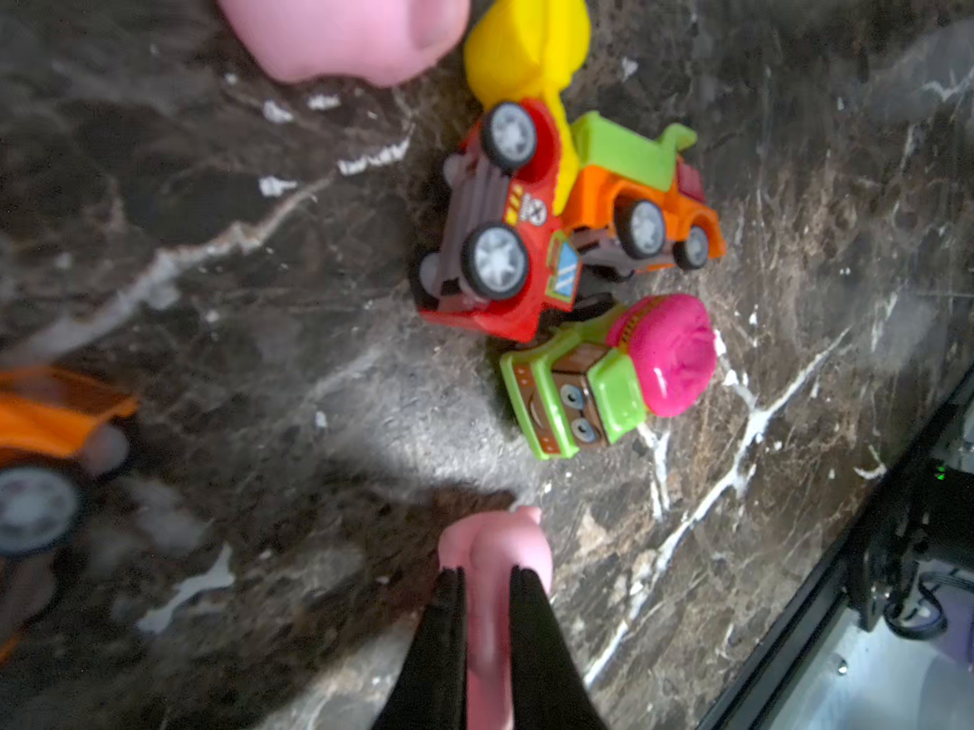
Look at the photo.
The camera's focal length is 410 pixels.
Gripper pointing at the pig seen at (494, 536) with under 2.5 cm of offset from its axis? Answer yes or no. Yes
